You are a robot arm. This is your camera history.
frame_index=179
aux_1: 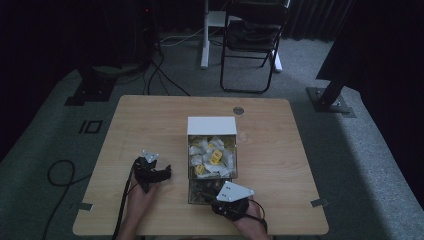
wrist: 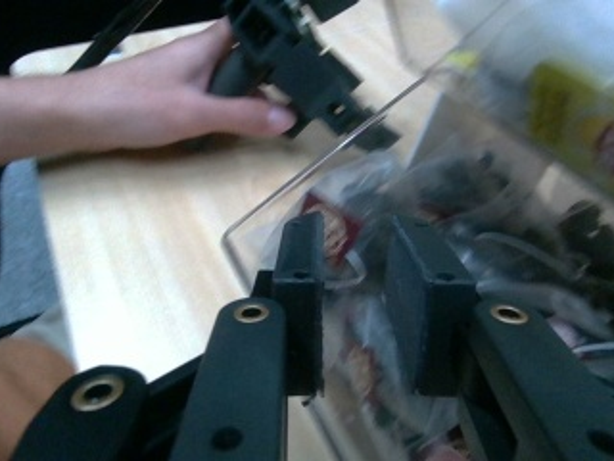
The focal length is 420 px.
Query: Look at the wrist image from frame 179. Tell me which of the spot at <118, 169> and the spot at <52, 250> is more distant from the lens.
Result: Of the spot at <118, 169> and the spot at <52, 250>, the one farther from the camera is the spot at <118, 169>.
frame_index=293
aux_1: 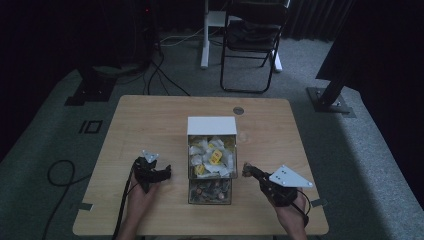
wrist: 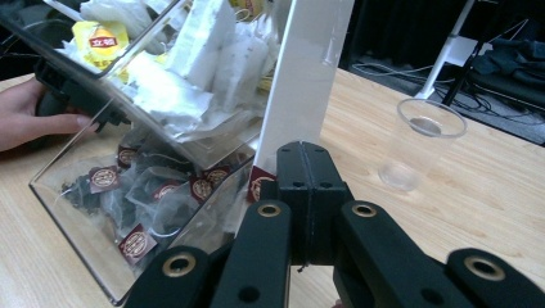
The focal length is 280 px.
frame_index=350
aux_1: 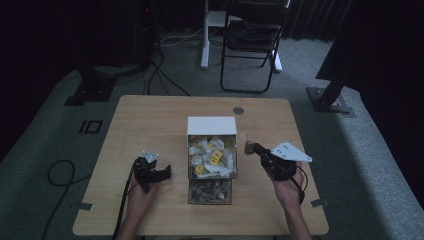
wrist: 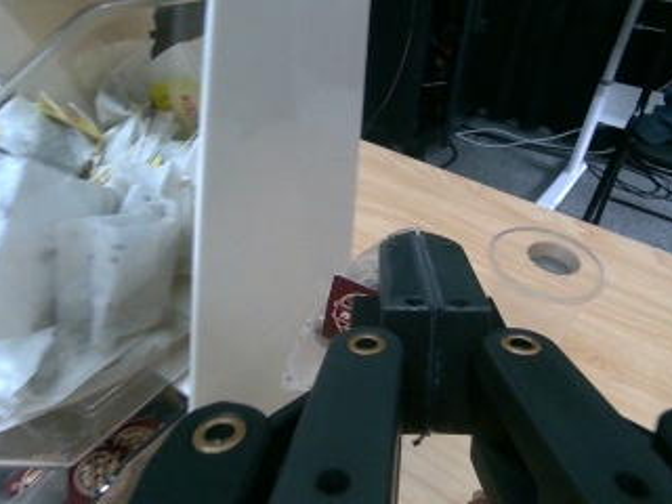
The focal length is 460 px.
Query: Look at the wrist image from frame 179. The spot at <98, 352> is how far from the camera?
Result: Measured from the camera, the spot at <98, 352> is 196 mm away.
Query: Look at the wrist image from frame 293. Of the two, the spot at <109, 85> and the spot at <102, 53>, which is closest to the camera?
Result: Of the spot at <109, 85> and the spot at <102, 53>, the shallower in depth is the spot at <109, 85>.
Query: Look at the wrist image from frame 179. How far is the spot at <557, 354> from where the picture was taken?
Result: The spot at <557, 354> has a depth from the camera of 60 mm.
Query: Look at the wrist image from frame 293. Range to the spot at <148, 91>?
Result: The camera sees the spot at <148, 91> at a depth of 140 mm.
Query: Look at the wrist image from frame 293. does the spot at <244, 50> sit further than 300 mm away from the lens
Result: No.
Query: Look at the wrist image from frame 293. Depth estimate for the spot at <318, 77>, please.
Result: The z-distance from the camera to the spot at <318, 77> is 196 mm.
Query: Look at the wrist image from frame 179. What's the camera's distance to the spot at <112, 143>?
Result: From the lens, the spot at <112, 143> is about 253 mm away.
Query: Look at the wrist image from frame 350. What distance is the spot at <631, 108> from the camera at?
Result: The camera sees the spot at <631, 108> at a depth of 1485 mm.
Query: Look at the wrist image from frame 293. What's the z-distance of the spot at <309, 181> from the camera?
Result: The picture puts the spot at <309, 181> at a depth of 85 mm.
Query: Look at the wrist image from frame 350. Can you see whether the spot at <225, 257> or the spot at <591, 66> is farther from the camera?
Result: Of the spot at <225, 257> and the spot at <591, 66>, the one sitting further away is the spot at <591, 66>.
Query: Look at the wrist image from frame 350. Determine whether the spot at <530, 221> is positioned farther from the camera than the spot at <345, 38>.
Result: Yes.
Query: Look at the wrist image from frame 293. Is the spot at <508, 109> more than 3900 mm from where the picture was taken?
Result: No.
